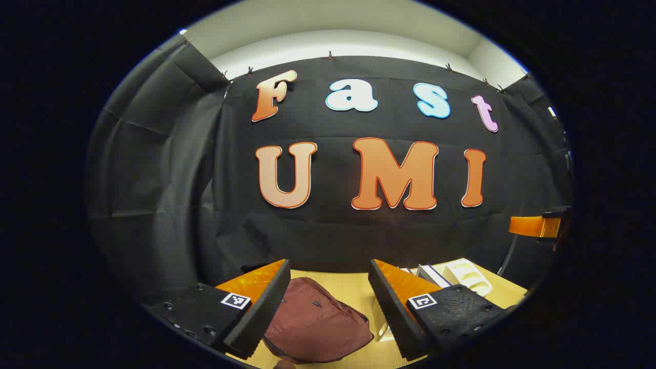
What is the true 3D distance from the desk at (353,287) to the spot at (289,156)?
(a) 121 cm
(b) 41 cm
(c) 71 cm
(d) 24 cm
c
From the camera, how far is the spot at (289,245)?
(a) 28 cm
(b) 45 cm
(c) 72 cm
c
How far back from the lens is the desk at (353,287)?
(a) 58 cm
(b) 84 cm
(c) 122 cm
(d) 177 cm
a
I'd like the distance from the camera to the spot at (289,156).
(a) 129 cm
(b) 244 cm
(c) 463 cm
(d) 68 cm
d
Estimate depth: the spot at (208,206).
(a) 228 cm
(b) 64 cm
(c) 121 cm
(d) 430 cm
b
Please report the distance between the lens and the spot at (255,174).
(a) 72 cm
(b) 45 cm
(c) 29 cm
a
